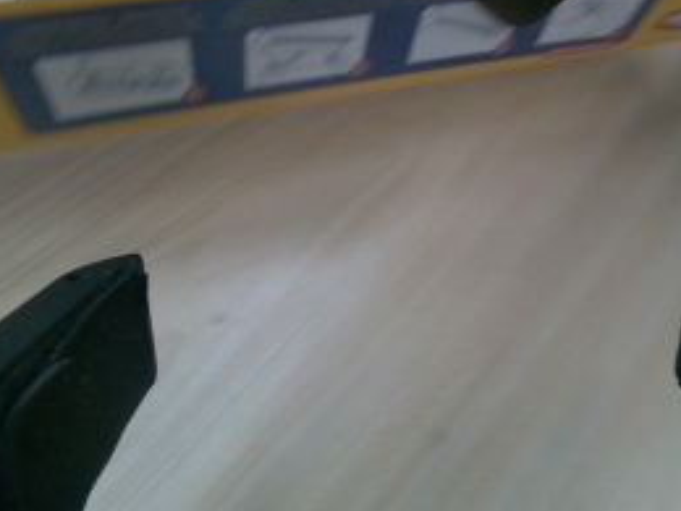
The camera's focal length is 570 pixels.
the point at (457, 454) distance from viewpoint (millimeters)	189
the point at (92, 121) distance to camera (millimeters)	166
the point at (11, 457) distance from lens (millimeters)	61
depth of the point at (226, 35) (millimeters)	157
